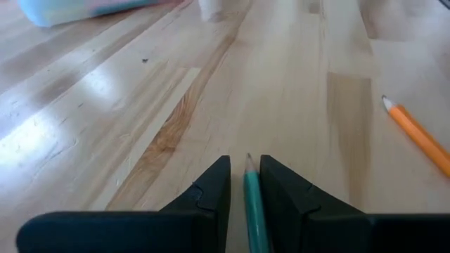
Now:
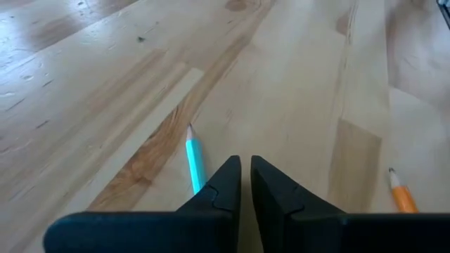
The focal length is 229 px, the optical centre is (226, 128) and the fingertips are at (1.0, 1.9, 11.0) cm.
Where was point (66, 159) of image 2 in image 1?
[106, 147]
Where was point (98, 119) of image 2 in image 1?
[125, 117]
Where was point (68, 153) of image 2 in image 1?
[107, 143]
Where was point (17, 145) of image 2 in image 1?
[69, 146]
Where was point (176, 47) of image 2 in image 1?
[174, 57]
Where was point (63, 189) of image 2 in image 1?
[107, 167]
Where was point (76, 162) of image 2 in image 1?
[114, 148]
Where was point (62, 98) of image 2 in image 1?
[94, 110]
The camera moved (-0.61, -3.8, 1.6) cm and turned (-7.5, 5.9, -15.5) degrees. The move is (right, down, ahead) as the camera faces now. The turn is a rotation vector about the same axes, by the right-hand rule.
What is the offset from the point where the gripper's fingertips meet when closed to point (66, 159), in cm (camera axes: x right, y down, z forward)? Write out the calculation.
Match in image 1: (106, 147)
Lens distortion: small
With the camera's turn undone = (106, 147) rotated by (7.5, -5.9, 15.5) degrees = (77, 79)
Disparity in y = 79 - 159 = -80 px
Pixels from centre = 79 - 128 = -49 px
Depth = (focal length * move down - pixels from centre * move ahead) / disparity = (229 * (-3.8) - (-49) * 1.6) / (-80) = (-870.2 - (-78.4)) / (-80) = -791.8 / (-80) = 9.9 cm
Right of the camera = (x - centre x) * depth / focal length = (66 - 226) * 9.9 / 229 = -6.9 cm
Down from the camera = (y - centre y) * depth / focal length = (159 - 128) * 9.9 / 229 = 1.3 cm
Offset = (right, down, depth) - fingertips = (-6.9, 1.3, 9.9) - (1.0, 1.9, 11.0) = (-7.9, -0.6, -1.1) cm
Between the fingers? no
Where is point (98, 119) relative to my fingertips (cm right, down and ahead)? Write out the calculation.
Match in image 1: (125, 117)
Lens distortion: small
With the camera's turn undone = (125, 117) rotated by (7.5, -5.9, 15.5) degrees = (104, 53)
Disparity in y = 53 - 119 = -66 px
Pixels from centre = 53 - 128 = -75 px
Depth = (focal length * move down - pixels from centre * move ahead) / disparity = (229 * (-3.8) - (-75) * 1.6) / (-66) = (-870.2 - (-120)) / (-66) = -750.2 / (-66) = 11.4 cm
Right of the camera = (x - centre x) * depth / focal length = (98 - 226) * 11.4 / 229 = -6.4 cm
Down from the camera = (y - centre y) * depth / focal length = (119 - 128) * 11.4 / 229 = -0.4 cm
Offset = (right, down, depth) - fingertips = (-6.4, -0.4, 11.4) - (1.0, 1.9, 11.0) = (-7.4, -2.3, 0.4) cm
Between the fingers? no
